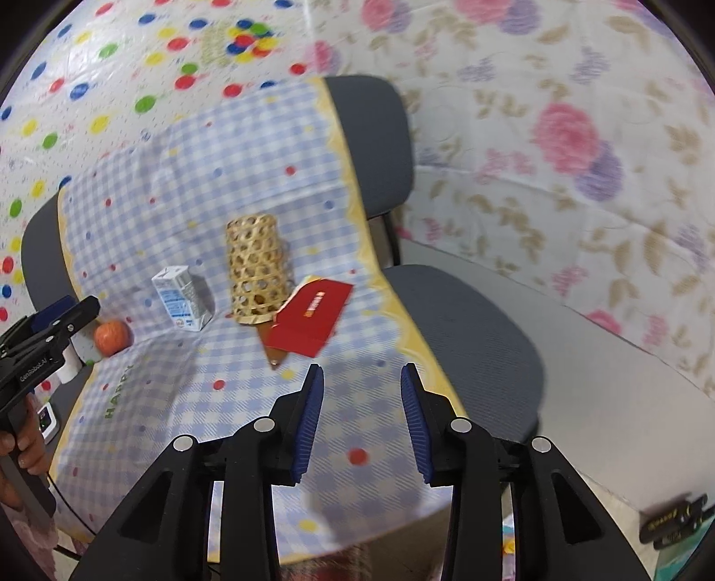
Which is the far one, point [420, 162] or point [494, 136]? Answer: point [420, 162]
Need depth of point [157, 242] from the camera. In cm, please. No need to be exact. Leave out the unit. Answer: 36
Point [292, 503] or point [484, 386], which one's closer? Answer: point [292, 503]
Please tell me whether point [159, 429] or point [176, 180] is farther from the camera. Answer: point [176, 180]
